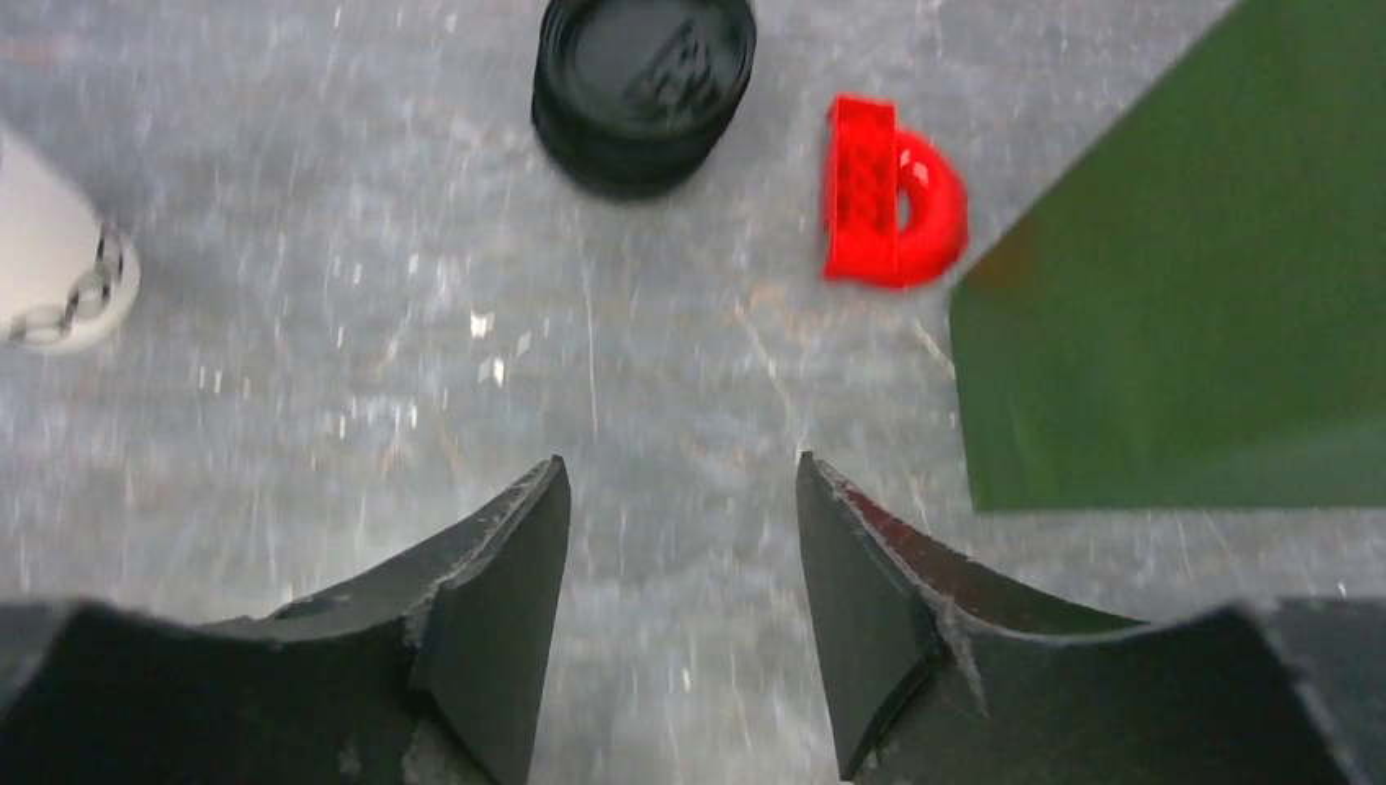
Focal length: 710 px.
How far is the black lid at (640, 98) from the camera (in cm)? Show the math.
Physical span: about 9.2 cm
Edge pixels: (533, 98), (739, 98)
Span in the image = 739 - 533 = 206 px
Distance from the camera = focal length * physical span / span in the image = 710 * 9.2 / 206 = 31.7 cm
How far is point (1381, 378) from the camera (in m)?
0.15
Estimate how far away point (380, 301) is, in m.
0.33
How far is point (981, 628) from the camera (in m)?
0.06
